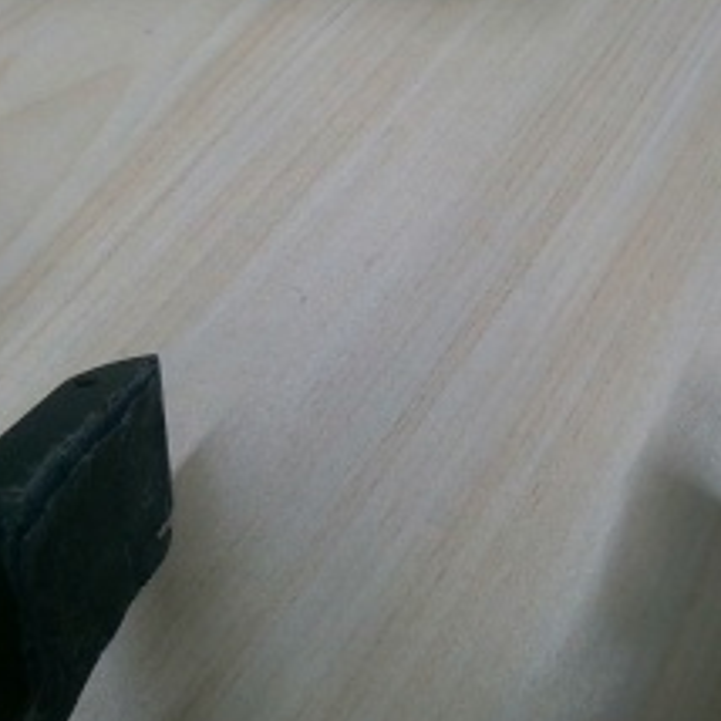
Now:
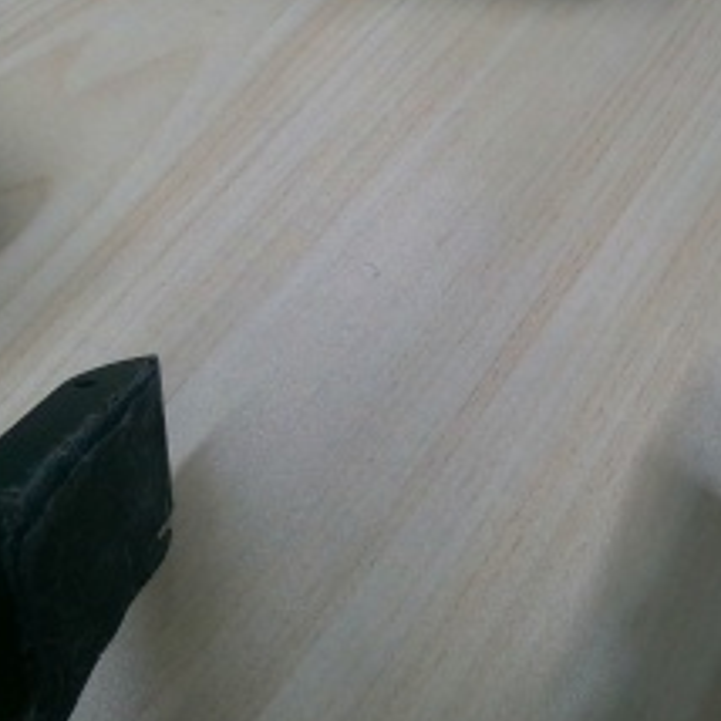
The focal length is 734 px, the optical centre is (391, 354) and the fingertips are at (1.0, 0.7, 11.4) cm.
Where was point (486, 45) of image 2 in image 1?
[420, 60]
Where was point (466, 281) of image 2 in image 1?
[394, 305]
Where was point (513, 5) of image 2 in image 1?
[449, 18]
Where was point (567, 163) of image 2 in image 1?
[499, 179]
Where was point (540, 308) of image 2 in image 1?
[469, 331]
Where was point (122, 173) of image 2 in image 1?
[45, 199]
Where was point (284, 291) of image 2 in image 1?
[207, 319]
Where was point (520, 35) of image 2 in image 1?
[453, 49]
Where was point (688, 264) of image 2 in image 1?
[619, 282]
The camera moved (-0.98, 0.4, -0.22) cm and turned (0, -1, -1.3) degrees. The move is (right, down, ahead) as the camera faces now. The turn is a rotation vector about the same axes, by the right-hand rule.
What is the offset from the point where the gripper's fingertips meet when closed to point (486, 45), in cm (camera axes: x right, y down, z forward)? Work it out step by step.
Same point in image 1: (420, 60)
Lens distortion: small
With the camera's turn undone = (420, 60) rotated by (0, 1, 1.3) degrees = (440, 61)
Shift in x = 440 - 486 = -46 px
Pixels from centre = 440 - 391 = 49 px
Depth = (focal length * move right - pixels from centre * move ahead) / shift = (734 * (-0.98) - 49 * (-0.22)) / (-46) = (-719.32 - (-10.78)) / (-46) = -708.54 / (-46) = 15.4 cm
Right of the camera = (x - centre x) * depth / focal length = (486 - 391) * 15.4 / 734 = 2.0 cm
Down from the camera = (y - centre y) * depth / focal length = (45 - 354) * 15.4 / 734 = -6.5 cm
From the fingertips = (right, down, depth) - fingertips = (2.0, -6.5, 15.4) - (1.0, 0.7, 11.4) = (1.0, -7.2, 4.0) cm
If I closed now, would that point be between the fingertips? no
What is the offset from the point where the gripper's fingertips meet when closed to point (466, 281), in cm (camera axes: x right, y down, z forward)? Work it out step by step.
Same point in image 1: (394, 305)
Lens distortion: small
With the camera's turn undone = (394, 305) rotated by (0, 1, 1.3) degrees = (408, 305)
Shift in x = 408 - 466 = -58 px
Pixels from centre = 408 - 391 = 17 px
Depth = (focal length * move right - pixels from centre * move ahead) / shift = (734 * (-0.98) - 17 * (-0.22)) / (-58) = (-719.32 - (-3.74)) / (-58) = -715.58 / (-58) = 12.3 cm
Right of the camera = (x - centre x) * depth / focal length = (466 - 391) * 12.3 / 734 = 1.3 cm
Down from the camera = (y - centre y) * depth / focal length = (281 - 354) * 12.3 / 734 = -1.2 cm
From the fingertips = (right, down, depth) - fingertips = (1.3, -1.2, 12.3) - (1.0, 0.7, 11.4) = (0.3, -1.9, 0.9) cm
If I closed now, would that point be between the fingertips? maybe
